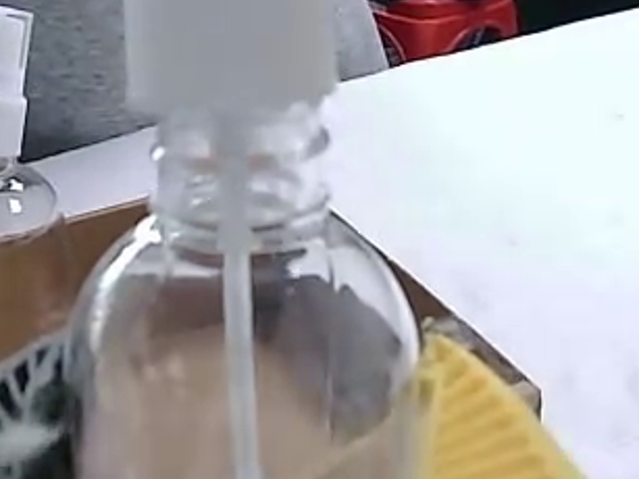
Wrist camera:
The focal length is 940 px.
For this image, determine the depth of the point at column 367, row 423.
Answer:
The camera is 11.3 centimeters from the point at column 367, row 423.
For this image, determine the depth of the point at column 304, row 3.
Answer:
The camera is 9.3 centimeters from the point at column 304, row 3.
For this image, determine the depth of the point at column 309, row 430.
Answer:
The camera is 10.9 centimeters from the point at column 309, row 430.
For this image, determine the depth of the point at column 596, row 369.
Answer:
The camera is 40.1 centimeters from the point at column 596, row 369.
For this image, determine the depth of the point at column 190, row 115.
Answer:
The camera is 9.5 centimeters from the point at column 190, row 115.
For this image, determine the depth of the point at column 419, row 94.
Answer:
The camera is 62.7 centimeters from the point at column 419, row 94.
